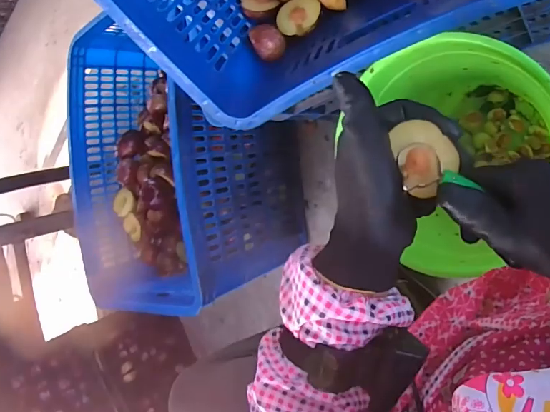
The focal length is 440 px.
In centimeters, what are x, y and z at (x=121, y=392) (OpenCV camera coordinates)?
(-40.6, 40.5, 95.6)

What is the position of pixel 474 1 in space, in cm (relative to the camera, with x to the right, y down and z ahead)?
(14.8, -18.0, 31.7)

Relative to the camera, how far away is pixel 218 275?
0.684m

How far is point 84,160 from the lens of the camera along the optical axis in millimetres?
855

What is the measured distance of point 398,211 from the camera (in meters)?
0.289

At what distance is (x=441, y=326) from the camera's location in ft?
1.411

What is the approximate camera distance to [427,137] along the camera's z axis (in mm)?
285

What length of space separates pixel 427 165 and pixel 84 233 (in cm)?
77.0

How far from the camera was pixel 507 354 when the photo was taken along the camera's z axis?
0.292 meters

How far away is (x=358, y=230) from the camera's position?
0.290 metres

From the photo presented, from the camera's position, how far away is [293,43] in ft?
1.716

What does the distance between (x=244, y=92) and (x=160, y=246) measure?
46.8 cm

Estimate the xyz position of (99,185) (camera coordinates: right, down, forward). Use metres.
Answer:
(-0.380, -0.056, 0.878)

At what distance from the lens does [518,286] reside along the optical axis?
41.8cm
